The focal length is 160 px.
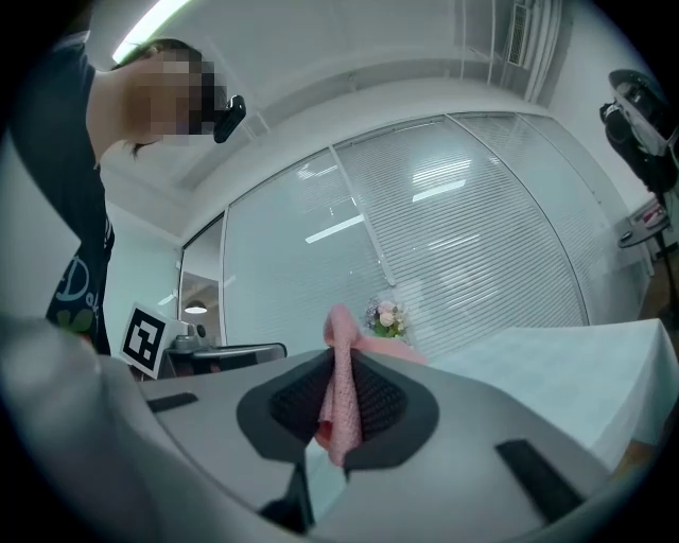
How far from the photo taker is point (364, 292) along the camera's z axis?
0.75 m

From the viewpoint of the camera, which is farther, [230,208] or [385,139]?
[230,208]

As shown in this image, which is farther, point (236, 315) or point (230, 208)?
point (230, 208)

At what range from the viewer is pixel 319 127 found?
1.29 m

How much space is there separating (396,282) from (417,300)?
4.94 inches

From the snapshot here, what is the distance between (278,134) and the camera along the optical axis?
1.49 meters

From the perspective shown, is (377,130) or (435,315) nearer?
(435,315)

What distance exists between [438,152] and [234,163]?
221.4 centimetres

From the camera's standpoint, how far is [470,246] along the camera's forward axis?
654 millimetres

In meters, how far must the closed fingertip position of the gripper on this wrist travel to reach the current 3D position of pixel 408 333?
0.64

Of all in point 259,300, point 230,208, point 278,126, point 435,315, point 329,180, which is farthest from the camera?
point 278,126

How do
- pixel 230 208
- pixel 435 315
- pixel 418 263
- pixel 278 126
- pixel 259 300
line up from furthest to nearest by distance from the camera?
pixel 278 126 > pixel 230 208 > pixel 259 300 > pixel 418 263 > pixel 435 315

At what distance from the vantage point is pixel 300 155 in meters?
1.20

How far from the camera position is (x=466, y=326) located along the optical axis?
0.57m

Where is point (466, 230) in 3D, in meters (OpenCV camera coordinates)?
(0.633, -0.203, 0.678)

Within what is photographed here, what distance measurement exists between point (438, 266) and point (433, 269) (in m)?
0.03

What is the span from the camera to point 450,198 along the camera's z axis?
2.447ft

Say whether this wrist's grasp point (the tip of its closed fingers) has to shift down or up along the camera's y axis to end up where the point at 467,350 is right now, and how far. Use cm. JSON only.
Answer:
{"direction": "down", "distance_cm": 27.5}

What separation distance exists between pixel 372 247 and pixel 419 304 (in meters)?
0.36

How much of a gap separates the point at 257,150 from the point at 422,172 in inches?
72.80

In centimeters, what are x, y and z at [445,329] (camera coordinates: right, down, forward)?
(44.8, 25.4, 60.0)

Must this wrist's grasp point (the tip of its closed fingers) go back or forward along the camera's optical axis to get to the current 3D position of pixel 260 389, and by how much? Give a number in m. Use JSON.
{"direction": "back", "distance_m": 0.056}

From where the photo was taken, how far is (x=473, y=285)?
0.61 metres

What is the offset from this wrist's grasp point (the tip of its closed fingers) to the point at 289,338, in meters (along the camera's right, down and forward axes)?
(-0.271, 0.309, 0.681)

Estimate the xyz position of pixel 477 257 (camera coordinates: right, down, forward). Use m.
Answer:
(0.656, -0.065, 0.630)

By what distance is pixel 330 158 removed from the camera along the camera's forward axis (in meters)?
1.09

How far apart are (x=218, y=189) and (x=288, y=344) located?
6.405 ft
